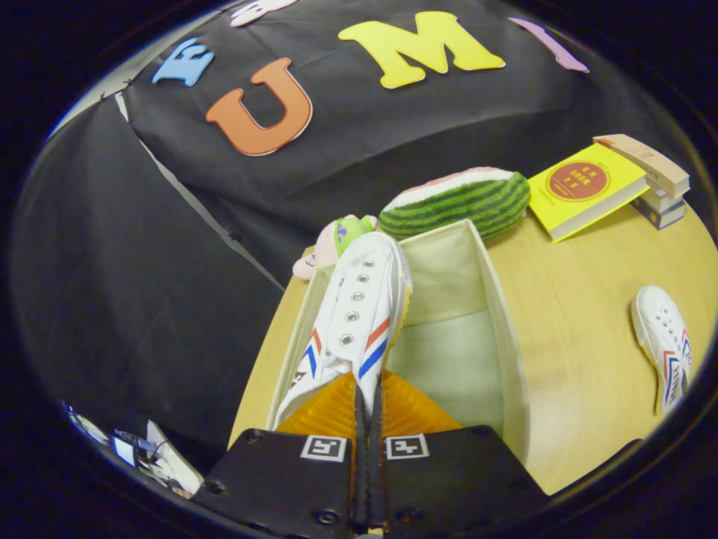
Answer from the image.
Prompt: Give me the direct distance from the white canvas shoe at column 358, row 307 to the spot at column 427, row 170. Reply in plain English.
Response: In the real scene, the white canvas shoe at column 358, row 307 and the spot at column 427, row 170 are separated by 56.9 centimetres, point to point.

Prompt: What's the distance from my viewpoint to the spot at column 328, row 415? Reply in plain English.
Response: Judging by eye, the spot at column 328, row 415 is 8.9 centimetres from the camera.

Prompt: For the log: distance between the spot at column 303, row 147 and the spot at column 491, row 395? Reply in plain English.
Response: The distance separating the spot at column 303, row 147 and the spot at column 491, row 395 is roughly 73.8 centimetres.

